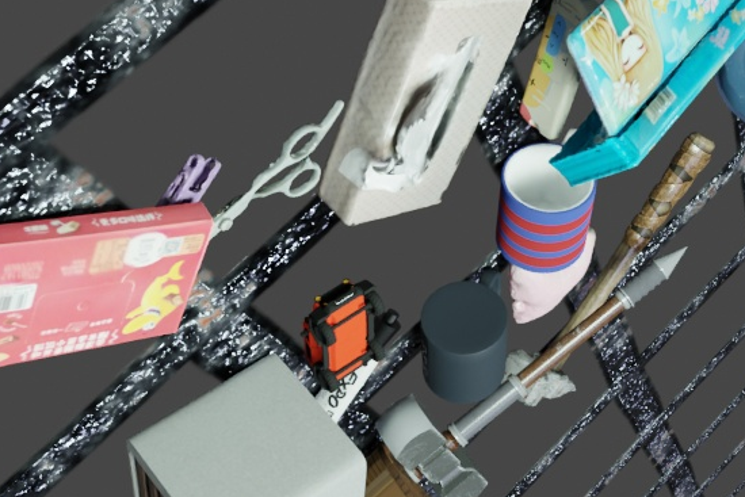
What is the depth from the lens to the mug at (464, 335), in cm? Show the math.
Edge pixels: (464, 280), (464, 404)
Physical size parallel to the image plane ≈ 10.4 cm
Apparent size = 404 − 280 = 124 px
Focal length ≈ 1240 px
Distance = focal length × physical size / apparent size = 1240 × 10.4 / 124 = 104.0 cm
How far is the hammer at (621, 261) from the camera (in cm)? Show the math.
Edge pixels: (707, 137), (523, 394)
Physical size parallel to the image plane ≈ 31.2 cm
Apparent size = √((707 − 523)² + (394 − 137)²) = 316 px
Distance = focal length × physical size / apparent size = 1240 × 31.2 / 316 = 122.4 cm
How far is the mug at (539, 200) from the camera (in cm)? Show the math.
Edge pixels: (546, 142), (546, 272)
Physical size parallel to the image plane ≈ 10.6 cm
Apparent size = 272 − 142 = 130 px
Distance = focal length × physical size / apparent size = 1240 × 10.6 / 130 = 101.1 cm
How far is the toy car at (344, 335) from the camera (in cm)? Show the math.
Edge pixels: (311, 368), (393, 311)
Physical size parallel to the image plane ≈ 7.3 cm
Apparent size = √((393 − 311)² + (368 − 311)²) = 100 px
Distance = focal length × physical size / apparent size = 1240 × 7.3 / 100 = 90.5 cm
